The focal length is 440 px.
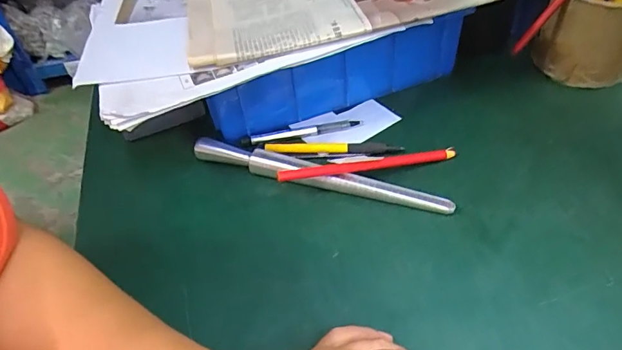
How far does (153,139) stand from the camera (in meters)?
0.477

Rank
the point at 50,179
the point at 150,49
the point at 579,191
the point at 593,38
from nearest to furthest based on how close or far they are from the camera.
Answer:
the point at 579,191 → the point at 593,38 → the point at 150,49 → the point at 50,179

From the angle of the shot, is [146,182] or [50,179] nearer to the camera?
[146,182]

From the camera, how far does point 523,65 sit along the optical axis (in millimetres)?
476

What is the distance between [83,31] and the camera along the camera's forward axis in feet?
7.400

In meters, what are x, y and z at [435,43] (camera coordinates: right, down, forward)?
(0.128, -0.135, 0.451)

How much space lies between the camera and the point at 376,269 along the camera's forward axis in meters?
0.335

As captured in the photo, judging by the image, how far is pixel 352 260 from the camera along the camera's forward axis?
0.342m

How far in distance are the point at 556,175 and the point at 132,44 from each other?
18.40 inches

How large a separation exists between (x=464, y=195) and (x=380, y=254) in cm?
10.3

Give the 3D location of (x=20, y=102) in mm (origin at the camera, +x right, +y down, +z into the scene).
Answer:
(-1432, -357, 2166)

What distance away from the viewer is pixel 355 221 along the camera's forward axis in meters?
0.368

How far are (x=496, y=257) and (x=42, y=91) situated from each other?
2.514m

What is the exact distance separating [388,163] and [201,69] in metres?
0.189

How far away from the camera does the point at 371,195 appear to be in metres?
0.379

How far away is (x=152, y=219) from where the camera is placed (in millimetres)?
405

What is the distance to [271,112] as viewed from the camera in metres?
0.464

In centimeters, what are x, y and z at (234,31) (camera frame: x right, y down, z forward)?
(-7.4, -14.0, 42.8)

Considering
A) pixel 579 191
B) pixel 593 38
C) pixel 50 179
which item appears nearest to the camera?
pixel 579 191

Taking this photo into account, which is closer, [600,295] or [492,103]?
[600,295]

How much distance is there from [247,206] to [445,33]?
0.264 m

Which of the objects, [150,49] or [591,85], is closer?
[591,85]

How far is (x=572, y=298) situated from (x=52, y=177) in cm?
178.7
